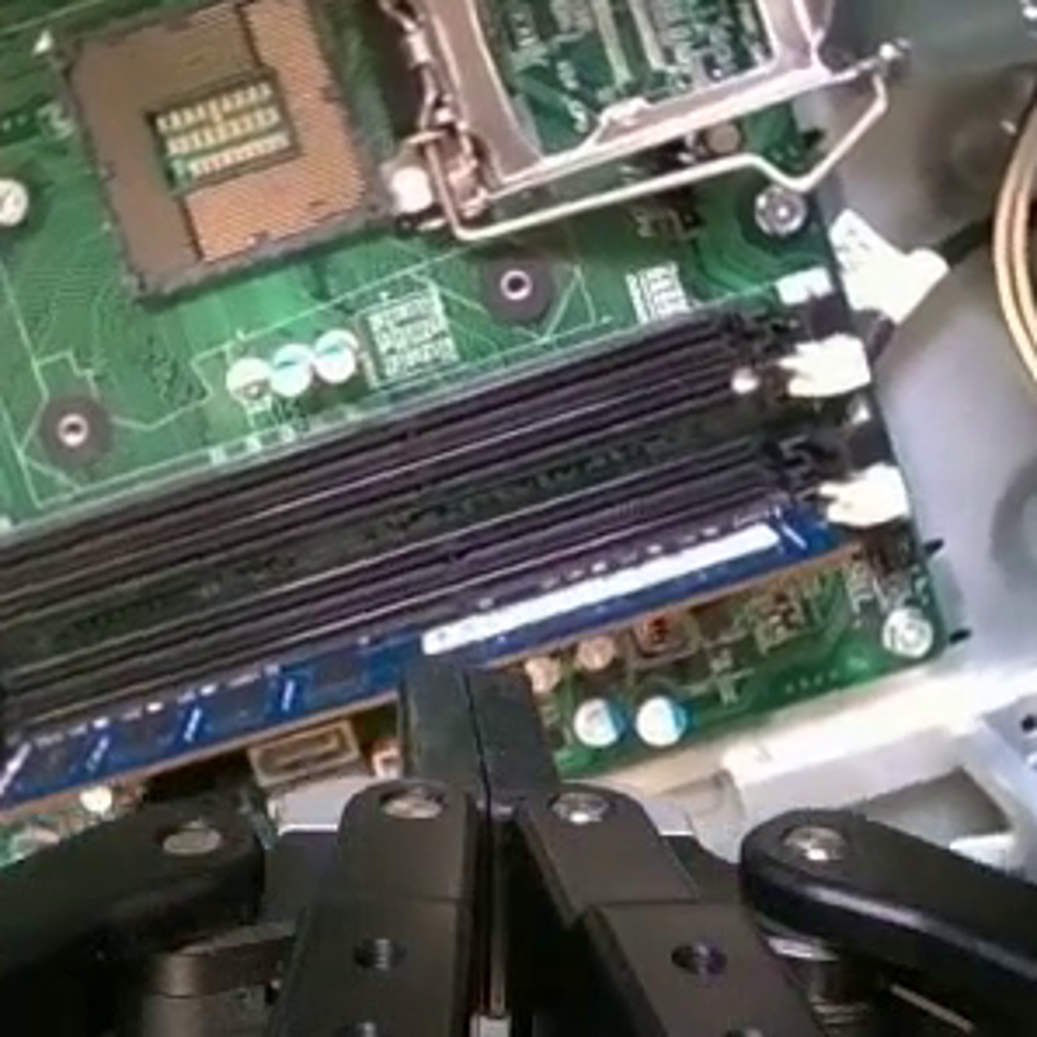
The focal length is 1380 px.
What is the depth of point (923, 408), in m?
0.231
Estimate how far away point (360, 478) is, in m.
0.218
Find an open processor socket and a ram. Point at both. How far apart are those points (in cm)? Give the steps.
Open processor socket: at (220, 130), depth ≈ 21.8 cm
Ram: at (297, 715), depth ≈ 19.4 cm
Difference across the image ≈ 8.7 cm
Depth difference = 21.8 - 19.4 = 2.4 cm
Distance = sqrt(difference across the image^2 + depth difference^2) = sqrt(8.7^2 + 2.4^2) = 9.0 cm
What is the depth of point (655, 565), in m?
0.203
